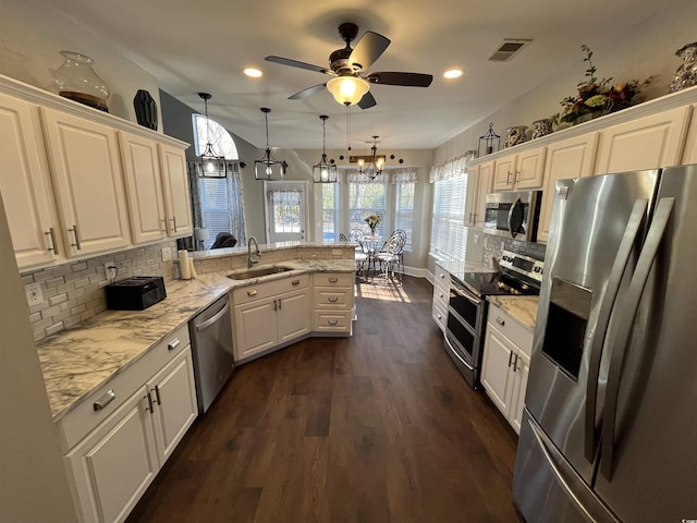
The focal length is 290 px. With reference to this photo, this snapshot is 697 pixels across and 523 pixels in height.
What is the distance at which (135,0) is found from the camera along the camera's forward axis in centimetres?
169

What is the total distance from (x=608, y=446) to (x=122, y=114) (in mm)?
3538

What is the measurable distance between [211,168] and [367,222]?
382 centimetres

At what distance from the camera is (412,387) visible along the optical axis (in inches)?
103

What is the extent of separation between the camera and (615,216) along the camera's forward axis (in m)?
1.01

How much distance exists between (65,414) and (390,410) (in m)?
2.00

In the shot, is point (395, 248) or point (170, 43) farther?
point (395, 248)

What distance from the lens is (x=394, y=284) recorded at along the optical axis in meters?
5.93

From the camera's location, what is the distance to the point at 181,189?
243cm

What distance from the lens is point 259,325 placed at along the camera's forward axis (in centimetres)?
292

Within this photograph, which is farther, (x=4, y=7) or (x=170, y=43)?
(x=170, y=43)

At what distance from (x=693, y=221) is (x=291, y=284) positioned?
9.43 ft

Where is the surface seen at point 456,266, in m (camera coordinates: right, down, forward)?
(1.31, 0.06, 3.45)

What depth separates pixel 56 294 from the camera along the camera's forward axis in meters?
1.67

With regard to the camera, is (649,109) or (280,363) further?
(280,363)

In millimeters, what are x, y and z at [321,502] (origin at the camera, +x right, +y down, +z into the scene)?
(-151, 1364, 1620)

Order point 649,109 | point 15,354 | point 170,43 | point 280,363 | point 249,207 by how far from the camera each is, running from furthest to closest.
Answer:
1. point 249,207
2. point 280,363
3. point 170,43
4. point 649,109
5. point 15,354

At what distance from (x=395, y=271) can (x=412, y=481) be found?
17.1 ft

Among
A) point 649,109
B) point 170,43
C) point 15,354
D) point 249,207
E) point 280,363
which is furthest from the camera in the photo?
point 249,207

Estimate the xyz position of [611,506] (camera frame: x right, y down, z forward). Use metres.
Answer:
(0.92, 0.85, 1.00)

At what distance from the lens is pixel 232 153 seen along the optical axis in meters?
6.05

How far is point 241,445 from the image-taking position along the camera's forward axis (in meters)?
1.99

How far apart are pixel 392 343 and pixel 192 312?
88.3 inches
